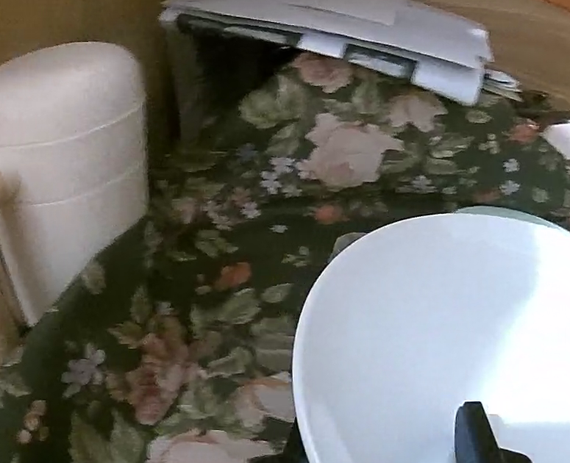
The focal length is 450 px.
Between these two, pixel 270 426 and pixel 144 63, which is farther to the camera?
pixel 144 63

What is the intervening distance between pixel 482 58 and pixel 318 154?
125 millimetres

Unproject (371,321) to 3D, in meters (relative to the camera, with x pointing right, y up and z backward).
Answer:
(0.026, -0.027, -0.133)

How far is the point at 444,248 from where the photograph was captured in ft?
0.530

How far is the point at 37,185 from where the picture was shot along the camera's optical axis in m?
0.161

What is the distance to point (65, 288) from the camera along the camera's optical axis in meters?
0.188

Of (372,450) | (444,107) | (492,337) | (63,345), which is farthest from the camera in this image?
(444,107)

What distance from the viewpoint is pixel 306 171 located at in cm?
30.6

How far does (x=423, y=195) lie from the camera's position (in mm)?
324

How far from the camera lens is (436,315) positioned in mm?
144

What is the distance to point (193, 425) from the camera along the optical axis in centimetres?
18.5

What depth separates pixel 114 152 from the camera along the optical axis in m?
0.178

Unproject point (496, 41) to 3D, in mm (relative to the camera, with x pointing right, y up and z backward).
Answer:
(185, 187, -364)

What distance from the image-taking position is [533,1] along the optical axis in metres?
0.331

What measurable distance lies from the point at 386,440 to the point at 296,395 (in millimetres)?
27

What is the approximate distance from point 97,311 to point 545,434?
0.596 feet

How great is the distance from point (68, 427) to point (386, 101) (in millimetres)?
257

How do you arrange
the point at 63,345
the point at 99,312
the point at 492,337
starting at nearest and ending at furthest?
the point at 492,337
the point at 63,345
the point at 99,312

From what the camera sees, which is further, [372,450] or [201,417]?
[201,417]

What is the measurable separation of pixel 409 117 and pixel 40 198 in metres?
0.225

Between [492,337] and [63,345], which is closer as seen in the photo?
[492,337]

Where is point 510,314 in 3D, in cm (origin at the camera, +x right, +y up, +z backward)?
(8.3, -3.0, -15.0)

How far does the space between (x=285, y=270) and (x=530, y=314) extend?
0.524 ft
